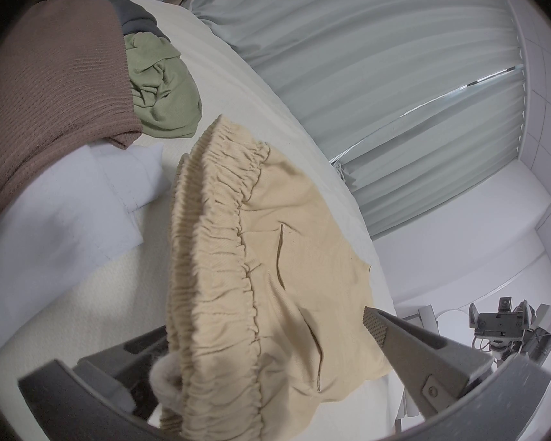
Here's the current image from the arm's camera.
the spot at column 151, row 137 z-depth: 111 mm
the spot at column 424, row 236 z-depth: 1547 mm
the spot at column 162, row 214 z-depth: 96 mm
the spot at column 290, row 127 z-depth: 591 mm
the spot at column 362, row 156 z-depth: 1222 mm
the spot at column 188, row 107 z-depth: 124 mm
